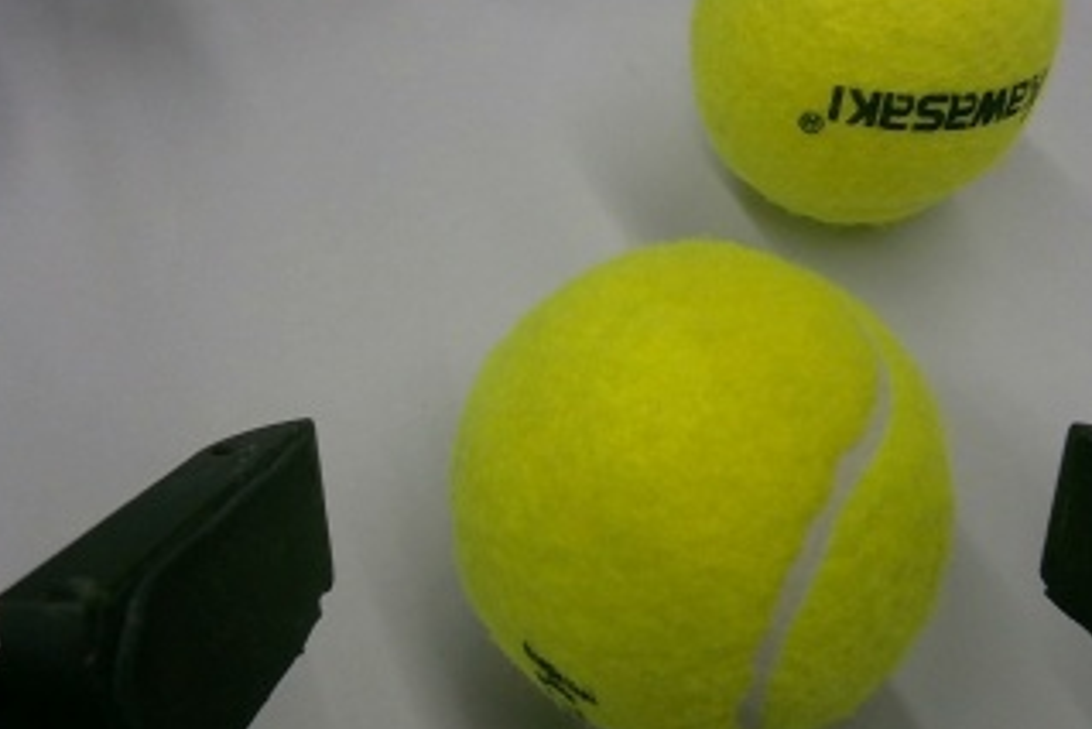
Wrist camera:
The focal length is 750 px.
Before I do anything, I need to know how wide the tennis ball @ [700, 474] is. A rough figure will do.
61 mm
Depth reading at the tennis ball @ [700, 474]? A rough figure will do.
74 mm
